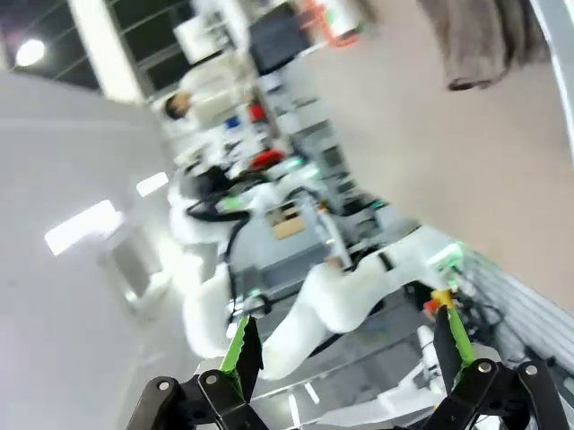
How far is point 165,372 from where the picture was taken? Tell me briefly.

About 2.51 meters from the camera.

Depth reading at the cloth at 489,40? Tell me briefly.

About 0.21 meters.

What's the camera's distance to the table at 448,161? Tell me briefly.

About 0.39 meters.

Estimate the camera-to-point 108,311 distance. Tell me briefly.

Close to 2.19 meters.

